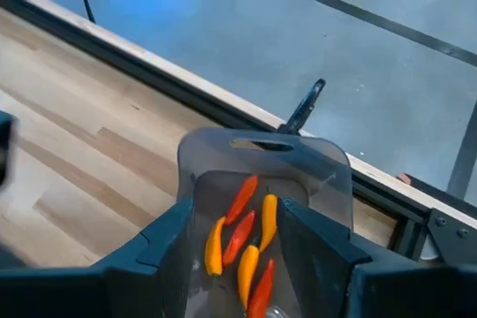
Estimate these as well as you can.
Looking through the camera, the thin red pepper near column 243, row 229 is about 27.8 cm away.
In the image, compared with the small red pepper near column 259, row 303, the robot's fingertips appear higher.
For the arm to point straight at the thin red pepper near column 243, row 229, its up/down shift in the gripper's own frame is 10.6 cm down.
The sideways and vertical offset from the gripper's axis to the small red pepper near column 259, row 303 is 2.8 cm right and 15.3 cm down.
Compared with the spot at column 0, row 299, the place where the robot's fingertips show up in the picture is higher.
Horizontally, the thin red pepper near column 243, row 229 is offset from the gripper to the right.
